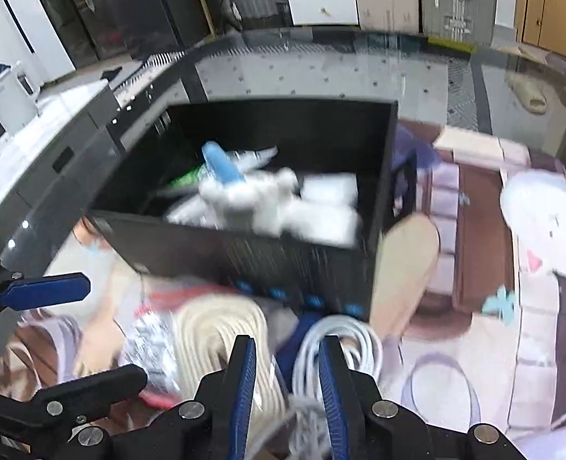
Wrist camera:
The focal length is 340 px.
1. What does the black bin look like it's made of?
It looks like it's made of plastic.
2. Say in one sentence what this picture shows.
A black bin holding assorted items sits on a patterned surface, with looped cords and a shiny packet in front of it and black gripper parts at the bottom edge.
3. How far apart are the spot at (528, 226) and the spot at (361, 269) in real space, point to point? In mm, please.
About 164 mm
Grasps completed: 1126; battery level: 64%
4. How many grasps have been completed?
1126 grasps have been completed.
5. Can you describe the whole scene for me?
A black open-topped bin with white, blue and green items inside stands on a colourful patterned surface. In front of it lie a cream-coloured loop, a pale coiled cord and a shiny, crinkled packet. Black gripper parts with screws show along the bottom and left edge, and a clear, see-through rim or wall runs behind the bin.
